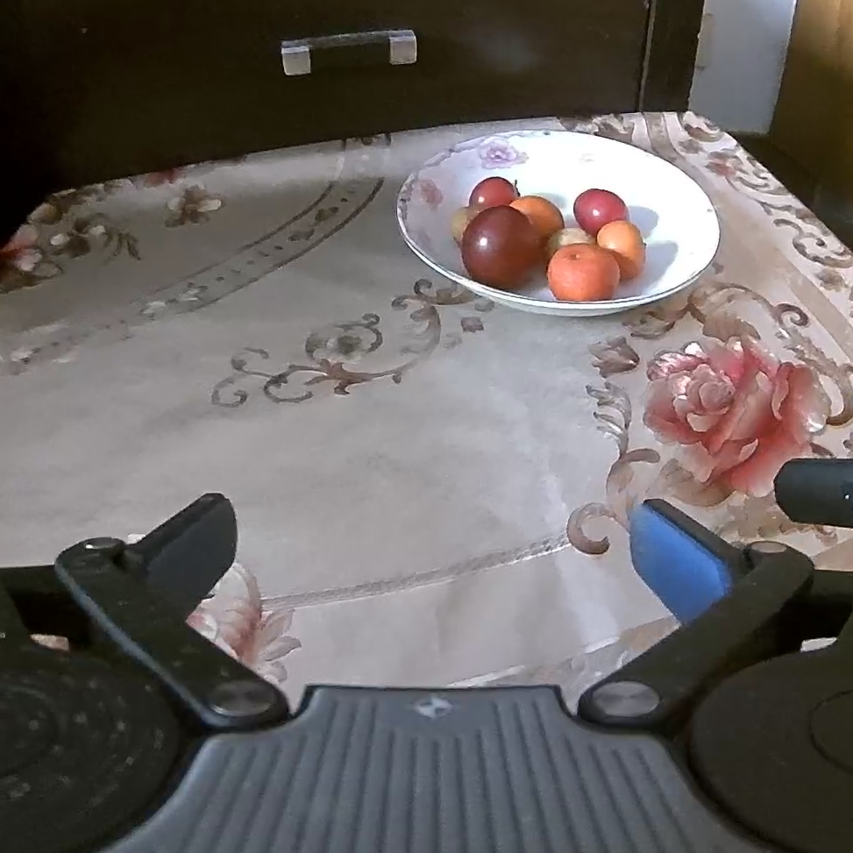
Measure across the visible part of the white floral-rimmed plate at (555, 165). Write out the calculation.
Real size: about 16.9 cm
Edges: (397, 200), (717, 246)
Size in the image = sqrt((717 - 397)^2 + (246 - 200)^2) = 323 px
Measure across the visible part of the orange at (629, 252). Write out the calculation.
Real size: about 2.8 cm
Edges: (608, 223), (641, 269)
Size in the image = sqrt((641 - 608)^2 + (269 - 223)^2) = 57 px
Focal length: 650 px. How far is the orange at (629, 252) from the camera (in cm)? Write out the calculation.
Depth = focal length * real size / size in the image = 650 * 2.8 / 57 = 31.9 cm
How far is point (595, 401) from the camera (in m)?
0.276
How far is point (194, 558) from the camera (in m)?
0.116
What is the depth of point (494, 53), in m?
0.405
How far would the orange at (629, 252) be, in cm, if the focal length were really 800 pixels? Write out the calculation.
Depth = focal length * real size / size in the image = 800 * 2.8 / 57 = 39.3 cm
